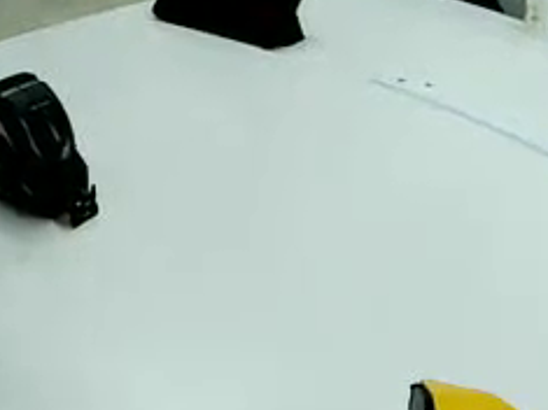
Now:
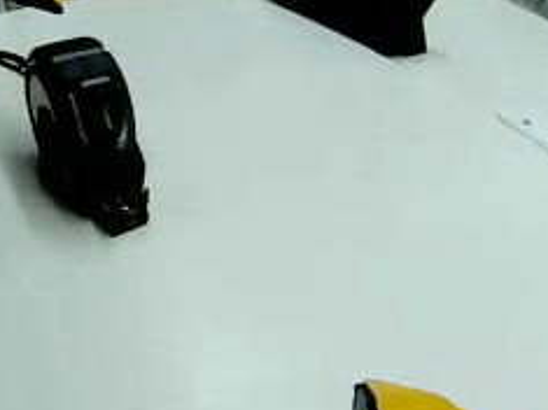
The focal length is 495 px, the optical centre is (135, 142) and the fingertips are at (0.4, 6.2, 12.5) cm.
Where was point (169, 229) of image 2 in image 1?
[116, 216]
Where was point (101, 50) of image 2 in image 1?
[37, 80]
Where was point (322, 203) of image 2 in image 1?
[237, 174]
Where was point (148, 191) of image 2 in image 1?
[95, 187]
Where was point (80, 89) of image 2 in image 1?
[29, 114]
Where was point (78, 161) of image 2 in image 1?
[33, 175]
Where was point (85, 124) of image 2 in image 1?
[37, 142]
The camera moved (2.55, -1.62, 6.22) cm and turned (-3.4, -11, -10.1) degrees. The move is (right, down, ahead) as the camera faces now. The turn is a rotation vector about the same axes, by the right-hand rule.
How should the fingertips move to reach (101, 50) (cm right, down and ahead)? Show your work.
Match in image 1: (37, 80)
Lens distortion: small
Without the rotation = (37, 80) rotated by (3.4, 11, 10.1) degrees = (147, 43)
Disparity in x = 147 - 101 = 46 px
Pixels from centre = 147 - 135 = 12 px
Depth = (focal length * move right - pixels from centre * move ahead) / disparity = (495 * 2.55 - 12 * 6.22) / 46 = (1262.25 - 74.64) / 46 = 1187.61 / 46 = 25.8 cm
Right of the camera = (x - centre x) * depth / focal length = (101 - 135) * 25.8 / 495 = -1.8 cm
Down from the camera = (y - centre y) * depth / focal length = (50 - 142) * 25.8 / 495 = -4.8 cm
From the fingertips = (right, down, depth) - fingertips = (-1.8, -4.8, 25.8) - (0.4, 6.2, 12.5) = (-2.2, -11.0, 13.3) cm
Between the fingers? no
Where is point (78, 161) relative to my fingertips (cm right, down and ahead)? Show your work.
Match in image 1: (33, 175)
Lens distortion: small
Without the rotation = (33, 175) rotated by (3.4, 11, 10.1) degrees = (128, 136)
Disparity in x = 128 - 78 = 50 px
Pixels from centre = 128 - 135 = -7 px
Depth = (focal length * move right - pixels from centre * move ahead) / disparity = (495 * 2.55 - (-7) * 6.22) / 50 = (1262.25 - (-43.54)) / 50 = 1305.79 / 50 = 26.1 cm
Right of the camera = (x - centre x) * depth / focal length = (78 - 135) * 26.1 / 495 = -3.0 cm
Down from the camera = (y - centre y) * depth / focal length = (161 - 142) * 26.1 / 495 = 1.0 cm
From the fingertips = (right, down, depth) - fingertips = (-3.0, 1.0, 26.1) - (0.4, 6.2, 12.5) = (-3.4, -5.2, 13.6) cm
Between the fingers? no
